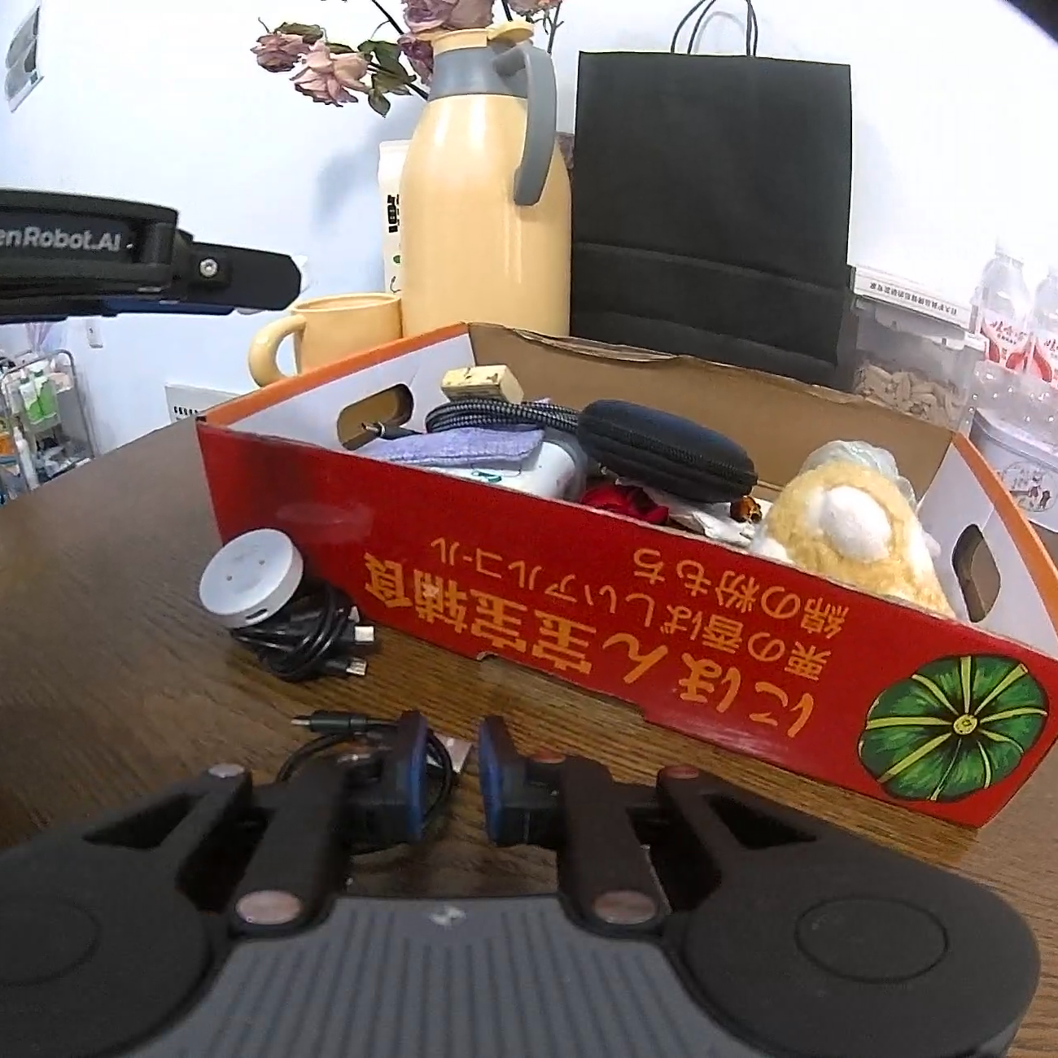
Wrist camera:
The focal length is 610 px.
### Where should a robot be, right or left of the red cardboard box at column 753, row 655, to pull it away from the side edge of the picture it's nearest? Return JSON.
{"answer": "left"}

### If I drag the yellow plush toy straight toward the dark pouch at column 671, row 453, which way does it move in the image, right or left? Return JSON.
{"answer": "left"}

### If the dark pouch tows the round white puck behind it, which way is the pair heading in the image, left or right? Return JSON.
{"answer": "right"}

